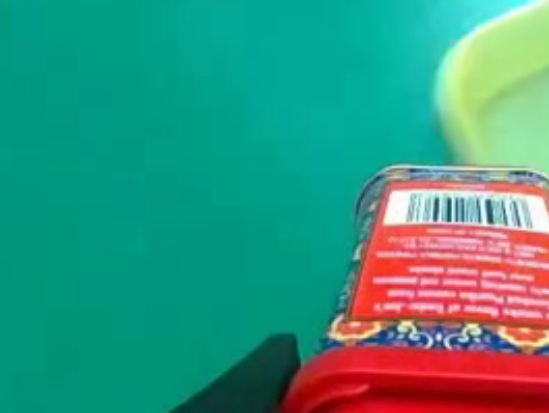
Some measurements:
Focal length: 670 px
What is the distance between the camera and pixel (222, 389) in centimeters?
8.5

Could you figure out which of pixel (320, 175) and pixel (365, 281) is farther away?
pixel (320, 175)

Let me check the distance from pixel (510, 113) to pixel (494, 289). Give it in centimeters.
17.4

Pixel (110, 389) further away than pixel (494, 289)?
yep

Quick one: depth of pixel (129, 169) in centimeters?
30.0

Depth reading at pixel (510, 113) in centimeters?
24.8

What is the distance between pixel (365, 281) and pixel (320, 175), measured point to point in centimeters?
17.9

